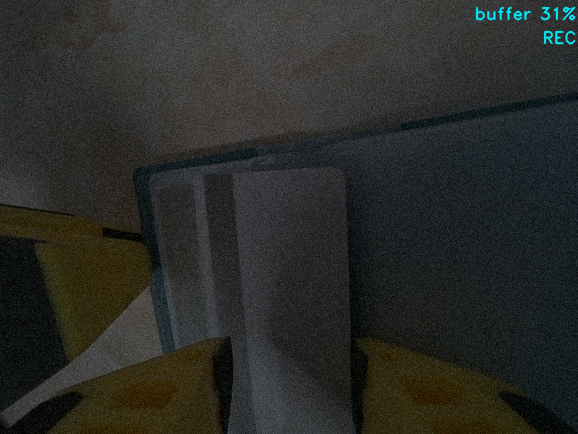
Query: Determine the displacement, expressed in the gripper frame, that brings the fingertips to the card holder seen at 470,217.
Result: Getting the fingertips onto the card holder seen at 470,217 requires moving 4.0 centimeters right, 3.9 centimeters up and 0.2 centimeters forward.
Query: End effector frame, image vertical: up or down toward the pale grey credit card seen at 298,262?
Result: Seen from the hand camera, aiming at the pale grey credit card seen at 298,262 calls for a shift up.
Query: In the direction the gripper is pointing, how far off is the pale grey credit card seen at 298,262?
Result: In the gripper's forward direction, the gap from the tips to the pale grey credit card seen at 298,262 measures 1.4 centimeters.
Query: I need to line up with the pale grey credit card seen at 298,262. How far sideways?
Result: The lateral shift required before the jaws line up with the pale grey credit card seen at 298,262 is 0.2 centimeters right.
